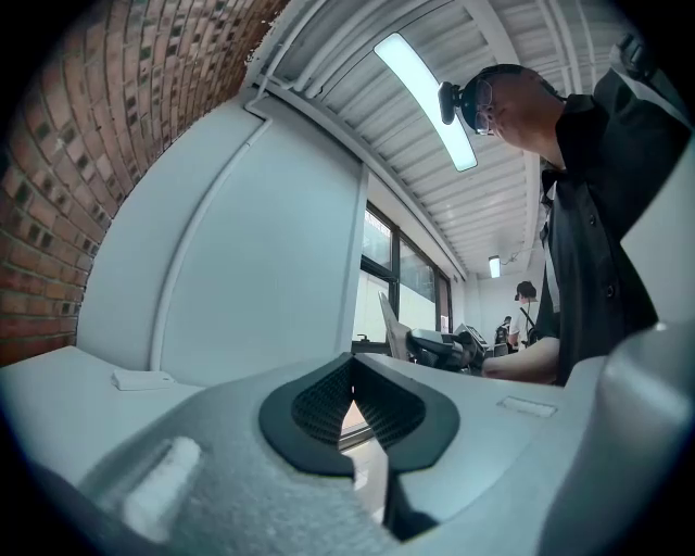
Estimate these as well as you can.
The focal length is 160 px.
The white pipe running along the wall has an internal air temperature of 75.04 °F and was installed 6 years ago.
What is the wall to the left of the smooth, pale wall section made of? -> The wall to its left is made of reddish-brown bricks.
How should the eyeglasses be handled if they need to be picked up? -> Gently by the frame, avoiding the lenses.
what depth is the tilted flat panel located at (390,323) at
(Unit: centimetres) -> In camera coordinates, the tilted flat panel located at (390,323) has a depth of 27.0 cm.
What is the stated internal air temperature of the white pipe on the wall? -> 75.04 °F
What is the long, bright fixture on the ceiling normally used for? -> It is normally used to illuminate the room.
